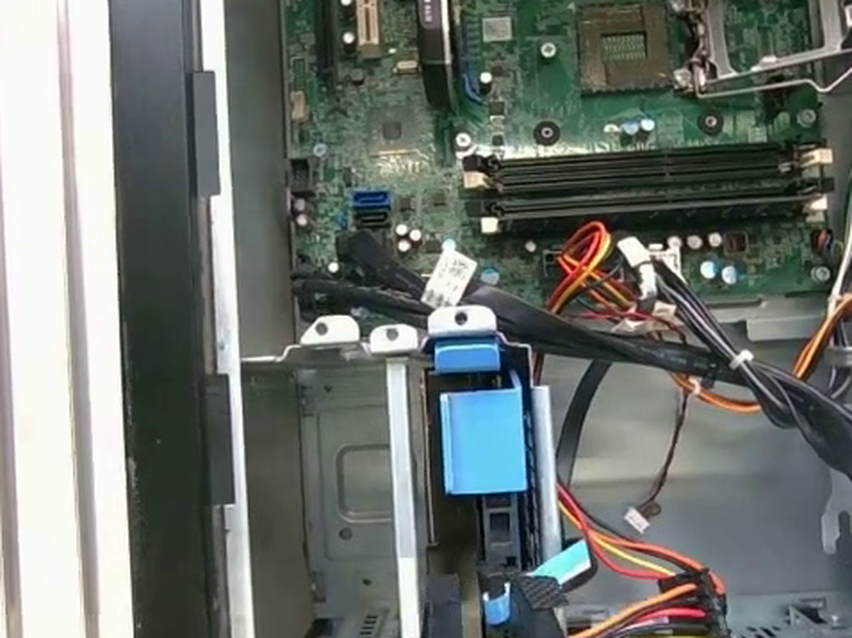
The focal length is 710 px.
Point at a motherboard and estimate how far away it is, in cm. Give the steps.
Position in the image: (489, 52)
Opposite edges: (287, 101), (817, 101)
Span in the image = 817 - 287 = 530 px
Physical span ~ 24.4 cm
Depth = focal length * physical span / span in the image = 710 * 24.4 / 530 = 32.7 cm
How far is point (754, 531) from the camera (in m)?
0.333
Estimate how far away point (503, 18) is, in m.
0.330
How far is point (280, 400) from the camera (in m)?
0.301
